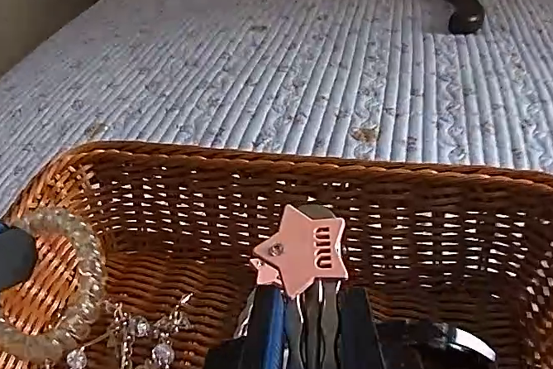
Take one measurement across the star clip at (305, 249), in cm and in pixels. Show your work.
Physical size ≈ 2.2 cm
Endpoints: (253, 253), (341, 247)
Apparent size = sqrt((341 - 253)^2 + (253 - 247)^2) = 88 px
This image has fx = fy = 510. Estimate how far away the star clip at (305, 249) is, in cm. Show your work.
Depth = focal length * physical size / apparent size = 510 * 2.2 / 88 = 12.8 cm
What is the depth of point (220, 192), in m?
0.257
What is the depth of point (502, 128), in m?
0.365
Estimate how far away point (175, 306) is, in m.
0.241
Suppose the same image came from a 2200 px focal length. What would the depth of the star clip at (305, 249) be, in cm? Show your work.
Depth = focal length * physical size / apparent size = 2200 * 2.2 / 88 = 55.0 cm
